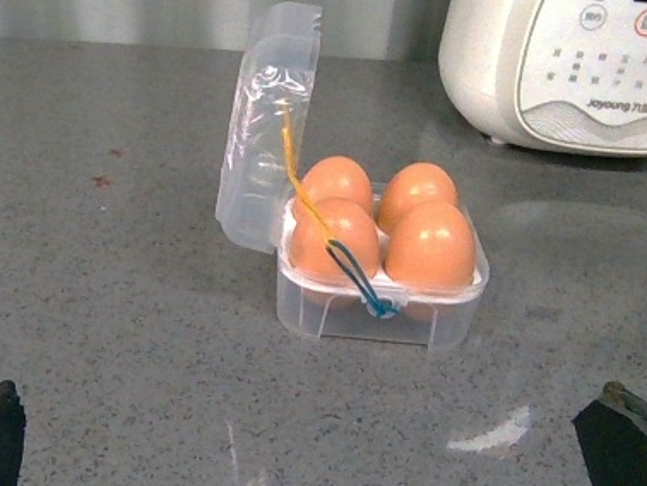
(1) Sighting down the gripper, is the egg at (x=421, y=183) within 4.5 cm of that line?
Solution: No.
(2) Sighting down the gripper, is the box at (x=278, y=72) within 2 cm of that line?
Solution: Yes.
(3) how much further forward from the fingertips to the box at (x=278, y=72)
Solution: 19.8 cm.
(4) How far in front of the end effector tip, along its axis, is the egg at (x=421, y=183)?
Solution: 24.4 cm.
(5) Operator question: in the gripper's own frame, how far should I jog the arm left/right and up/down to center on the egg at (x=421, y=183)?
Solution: 8.4 cm to the right, then 6.9 cm down.
